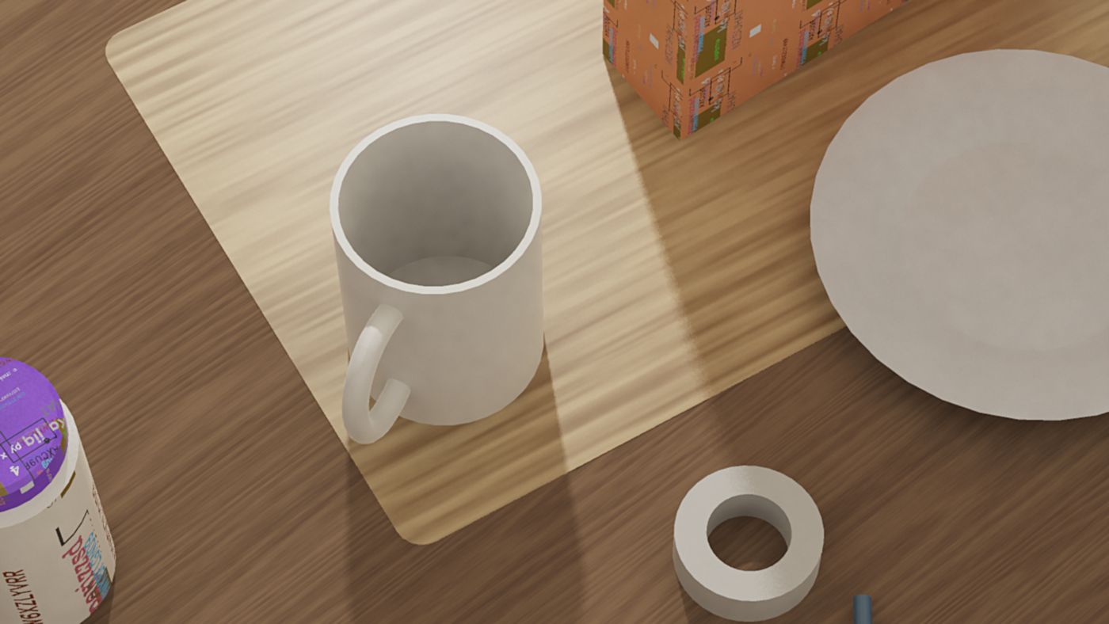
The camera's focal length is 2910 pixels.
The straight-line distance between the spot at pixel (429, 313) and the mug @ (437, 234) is 100 mm.
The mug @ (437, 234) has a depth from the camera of 1151 mm.
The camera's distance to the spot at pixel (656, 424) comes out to 1132 mm.
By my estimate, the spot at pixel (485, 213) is 1129 mm from the camera.
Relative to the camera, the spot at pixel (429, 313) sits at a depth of 1056 mm.
